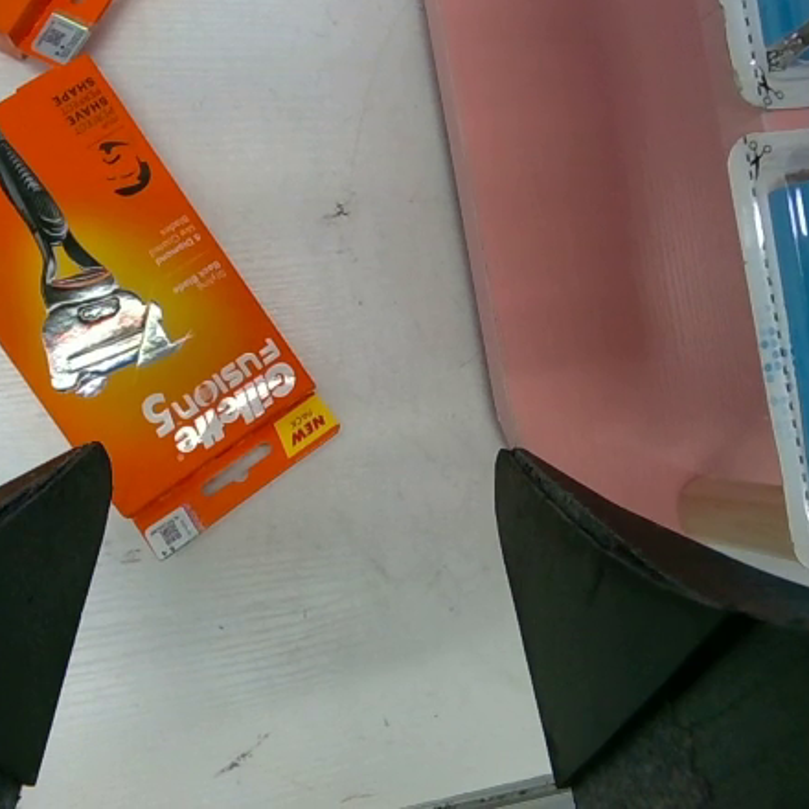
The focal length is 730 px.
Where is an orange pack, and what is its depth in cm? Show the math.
Position in the image: (48, 206)
Edges: (18, 369), (210, 233)
Apparent size = sqrt((210 - 18)^2 + (369 - 233)^2) = 235 px
True size ≈ 9.9 cm
Depth = focal length * true size / apparent size = 730 * 9.9 / 235 = 30.8 cm
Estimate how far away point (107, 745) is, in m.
0.317
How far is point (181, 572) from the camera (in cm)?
32.6
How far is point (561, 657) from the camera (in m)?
0.108
